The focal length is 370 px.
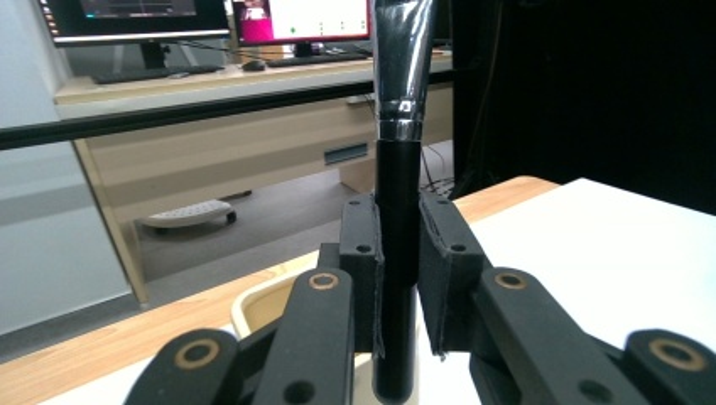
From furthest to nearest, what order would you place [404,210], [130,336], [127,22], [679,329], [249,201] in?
[249,201]
[127,22]
[130,336]
[679,329]
[404,210]

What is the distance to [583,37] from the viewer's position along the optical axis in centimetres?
124.2

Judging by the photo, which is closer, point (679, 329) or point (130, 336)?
point (679, 329)

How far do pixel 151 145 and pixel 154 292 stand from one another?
0.59 meters

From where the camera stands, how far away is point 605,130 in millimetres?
1243

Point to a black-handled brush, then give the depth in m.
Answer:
(397,253), 0.098 m

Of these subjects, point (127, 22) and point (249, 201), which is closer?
point (127, 22)

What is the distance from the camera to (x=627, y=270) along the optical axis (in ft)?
1.22

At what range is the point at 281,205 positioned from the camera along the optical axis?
207.8cm

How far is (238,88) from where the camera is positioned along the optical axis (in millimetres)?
1128

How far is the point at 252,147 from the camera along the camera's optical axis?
1376mm

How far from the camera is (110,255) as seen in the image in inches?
48.20

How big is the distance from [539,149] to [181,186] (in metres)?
1.42

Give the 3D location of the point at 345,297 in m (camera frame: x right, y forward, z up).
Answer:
(-0.002, 0.065, -0.017)

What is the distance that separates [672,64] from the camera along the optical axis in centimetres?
100.4

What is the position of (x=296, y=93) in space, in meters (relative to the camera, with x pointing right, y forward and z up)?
(-0.181, 1.061, 0.313)

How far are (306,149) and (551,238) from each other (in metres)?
1.18

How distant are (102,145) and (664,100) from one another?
5.500ft
